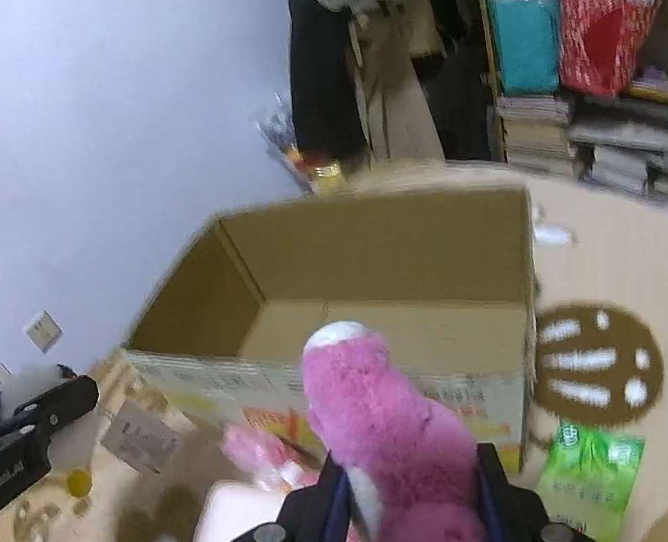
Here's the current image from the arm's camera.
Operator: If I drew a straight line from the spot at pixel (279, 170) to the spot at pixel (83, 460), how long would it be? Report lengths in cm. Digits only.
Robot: 126.4
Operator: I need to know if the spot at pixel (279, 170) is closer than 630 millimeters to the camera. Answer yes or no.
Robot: No.
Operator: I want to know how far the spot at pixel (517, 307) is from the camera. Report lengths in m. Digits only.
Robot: 0.304
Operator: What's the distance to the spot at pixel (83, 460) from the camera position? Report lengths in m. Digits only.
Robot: 0.175
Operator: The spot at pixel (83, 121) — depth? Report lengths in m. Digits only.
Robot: 0.940
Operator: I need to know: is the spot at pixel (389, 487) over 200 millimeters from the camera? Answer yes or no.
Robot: No.
